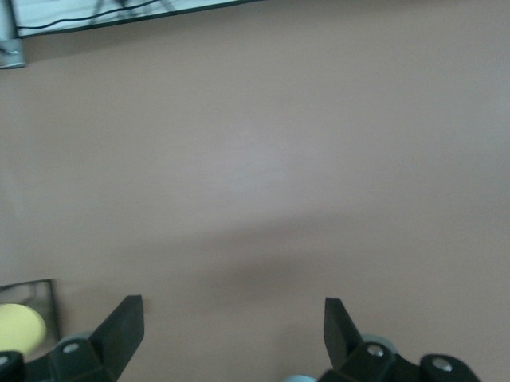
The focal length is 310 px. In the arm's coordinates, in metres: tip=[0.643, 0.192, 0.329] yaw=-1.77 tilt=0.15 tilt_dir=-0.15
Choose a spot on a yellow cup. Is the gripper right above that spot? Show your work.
Yellow cup: pixel (18, 328)
Spot straight below the gripper: (250, 236)
Offset right in the picture ~ -0.303 m
Offset up in the picture ~ -0.107 m
Picture right, in the arm's axes = (cos(yaw), sin(yaw)) = (cos(-1.77), sin(-1.77)) = (-0.198, -0.980)
Picture up, in the arm's axes = (-sin(yaw), cos(yaw)) = (0.980, -0.198)
Move = offset right * picture right + offset up * picture up = -0.303 * (-0.198, -0.980) + (-0.107) * (0.980, -0.198) = (-0.045, 0.318) m
Target = tip + move = (0.643, 0.192) + (-0.045, 0.318) = (0.598, 0.510) m
Distance to move = sqrt((-0.045)**2 + 0.318**2) = 0.321 m
Lined up (within 0.02 m)? 0.321 >= 0.02, so no
